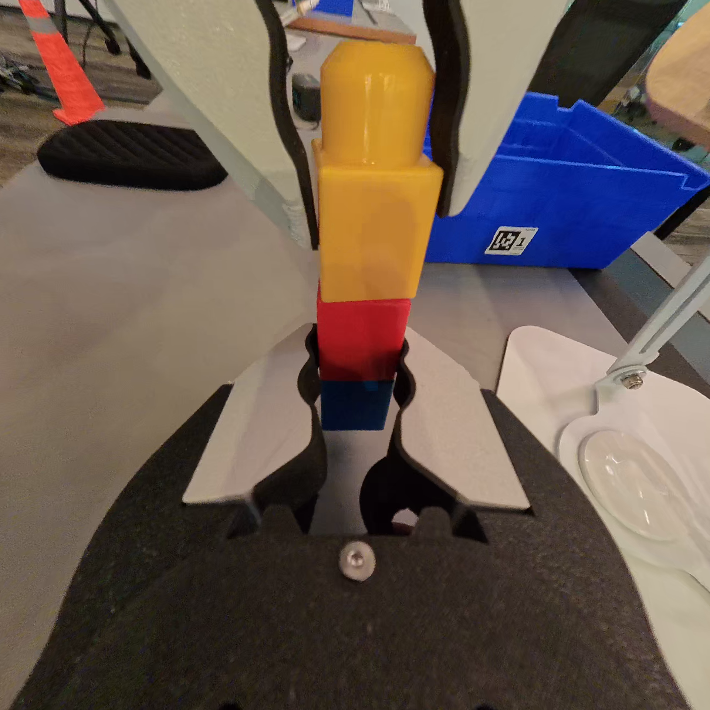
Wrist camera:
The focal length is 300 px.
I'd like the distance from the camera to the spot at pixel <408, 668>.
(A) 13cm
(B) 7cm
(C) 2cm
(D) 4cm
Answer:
(D)
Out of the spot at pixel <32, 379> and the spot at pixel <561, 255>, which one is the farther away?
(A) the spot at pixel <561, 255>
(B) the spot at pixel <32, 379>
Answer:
(A)
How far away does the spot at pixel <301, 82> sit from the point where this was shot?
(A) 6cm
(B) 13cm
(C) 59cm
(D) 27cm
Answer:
(C)
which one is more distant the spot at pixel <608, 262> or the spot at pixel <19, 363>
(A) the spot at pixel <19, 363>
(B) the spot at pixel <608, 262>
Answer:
(B)
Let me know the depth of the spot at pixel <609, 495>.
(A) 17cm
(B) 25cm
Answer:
(A)
